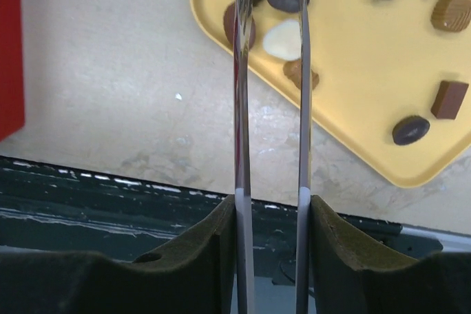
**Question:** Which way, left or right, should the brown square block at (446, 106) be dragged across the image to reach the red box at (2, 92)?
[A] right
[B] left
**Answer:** B

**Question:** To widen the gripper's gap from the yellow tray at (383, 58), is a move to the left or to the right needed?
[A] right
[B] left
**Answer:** B

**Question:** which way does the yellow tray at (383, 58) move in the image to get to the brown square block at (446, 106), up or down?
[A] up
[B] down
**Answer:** B

